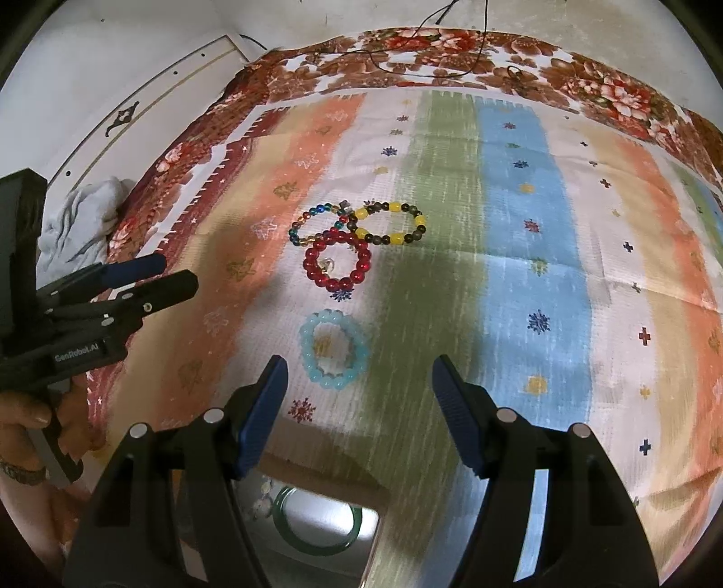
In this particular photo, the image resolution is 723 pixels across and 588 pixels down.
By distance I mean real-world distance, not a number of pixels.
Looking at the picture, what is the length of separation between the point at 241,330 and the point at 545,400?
29.3 cm

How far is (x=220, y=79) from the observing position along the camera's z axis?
70.1 cm

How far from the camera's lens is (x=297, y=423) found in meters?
0.21

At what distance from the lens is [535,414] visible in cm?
17.7

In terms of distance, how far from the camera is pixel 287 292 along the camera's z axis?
28.1 cm

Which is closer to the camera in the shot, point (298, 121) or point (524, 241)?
point (524, 241)

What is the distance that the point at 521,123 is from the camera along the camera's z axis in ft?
1.17

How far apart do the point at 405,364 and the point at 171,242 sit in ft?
1.34

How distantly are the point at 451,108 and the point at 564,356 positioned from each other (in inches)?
17.44

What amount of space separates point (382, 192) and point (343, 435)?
27.1 cm

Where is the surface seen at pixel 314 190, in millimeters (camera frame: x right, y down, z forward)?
(-63, -138, 352)

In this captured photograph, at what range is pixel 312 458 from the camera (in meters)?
0.20

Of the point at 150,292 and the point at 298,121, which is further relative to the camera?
the point at 298,121

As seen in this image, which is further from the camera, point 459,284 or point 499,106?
point 499,106

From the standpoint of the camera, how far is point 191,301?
30.0 centimetres

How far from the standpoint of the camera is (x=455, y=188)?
30.7 centimetres

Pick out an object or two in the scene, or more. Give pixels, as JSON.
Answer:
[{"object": "light blue bracelet", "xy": [335, 355]}, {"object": "grey crumpled cloth", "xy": [86, 217]}, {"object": "green bangle", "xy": [319, 527]}]

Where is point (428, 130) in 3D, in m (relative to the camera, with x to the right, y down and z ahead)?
(0.106, -0.258, 0.379)
